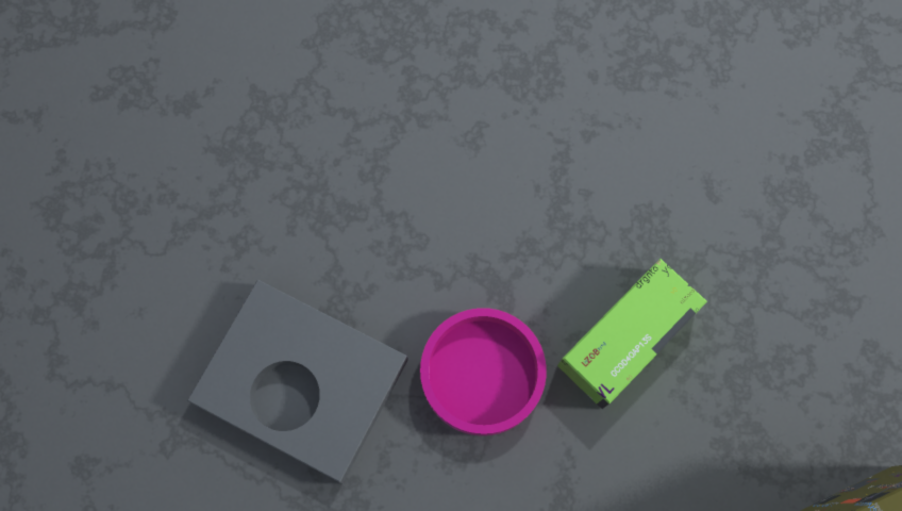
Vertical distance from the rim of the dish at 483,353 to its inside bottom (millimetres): 11 millimeters
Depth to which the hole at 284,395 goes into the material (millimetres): 12 millimeters
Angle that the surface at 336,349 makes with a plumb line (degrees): 90 deg
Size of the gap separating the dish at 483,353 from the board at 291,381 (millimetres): 7 millimeters
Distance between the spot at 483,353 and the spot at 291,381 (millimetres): 93 millimeters
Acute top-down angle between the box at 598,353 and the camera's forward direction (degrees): 45 deg
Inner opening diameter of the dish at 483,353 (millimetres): 51 millimeters
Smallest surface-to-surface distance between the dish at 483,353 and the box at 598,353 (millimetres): 7 millimeters
